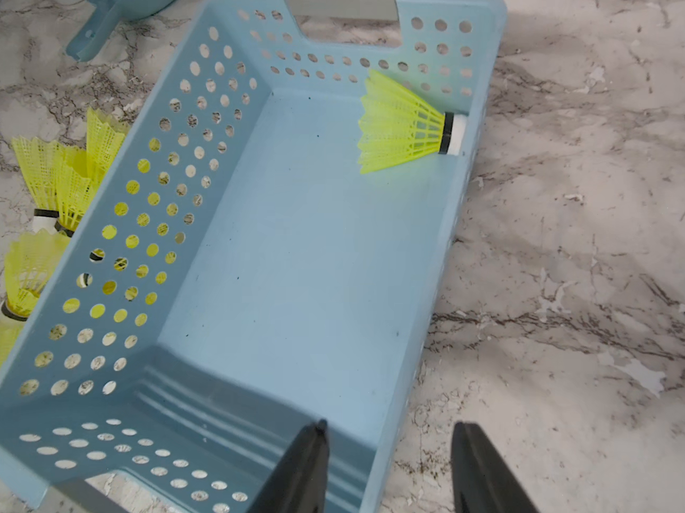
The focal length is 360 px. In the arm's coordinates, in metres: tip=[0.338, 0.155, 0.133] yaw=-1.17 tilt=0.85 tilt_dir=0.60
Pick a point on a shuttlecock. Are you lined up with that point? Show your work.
Shuttlecock: at (29, 262)
Going straight down, the gripper lands at: (427, 418)
Offset right in the picture ~ -0.288 m
Offset up in the picture ~ 0.094 m
Picture right, in the arm's axes = (cos(yaw), sin(yaw)) = (cos(-1.17), sin(-1.17)) = (0.390, -0.921)
Picture up, in the arm's axes = (-sin(yaw), cos(yaw)) = (0.921, 0.390)
Move = offset right * picture right + offset up * picture up = -0.288 * (0.390, -0.921) + 0.094 * (0.921, 0.390) = (-0.026, 0.302) m
New position = tip + move = (0.338, 0.155) + (-0.026, 0.302) = (0.312, 0.457) m
Distance to move = sqrt((-0.026)**2 + 0.302**2) = 0.303 m
Lined up (within 0.02 m)? 0.303 >= 0.02, so no
